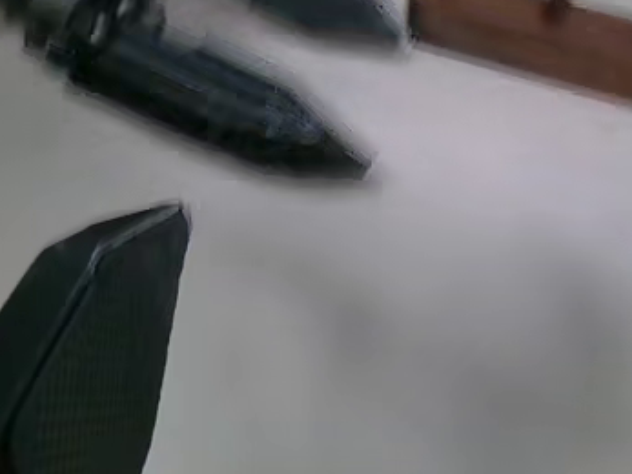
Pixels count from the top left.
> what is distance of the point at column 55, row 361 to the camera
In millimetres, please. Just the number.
67
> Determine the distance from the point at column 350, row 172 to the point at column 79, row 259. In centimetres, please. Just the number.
11.2
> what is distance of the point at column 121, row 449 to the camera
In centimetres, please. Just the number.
8.2
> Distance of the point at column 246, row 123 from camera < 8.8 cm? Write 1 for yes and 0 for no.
0
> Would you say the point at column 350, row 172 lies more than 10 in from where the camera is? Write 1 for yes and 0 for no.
0
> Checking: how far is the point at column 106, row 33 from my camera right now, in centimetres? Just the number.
17.1
